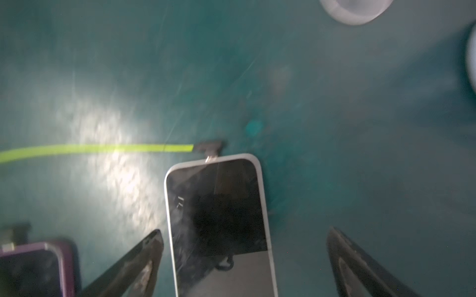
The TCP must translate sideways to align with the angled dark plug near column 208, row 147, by 3 centimetres to the left.
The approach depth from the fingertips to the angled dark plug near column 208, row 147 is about 6 centimetres.
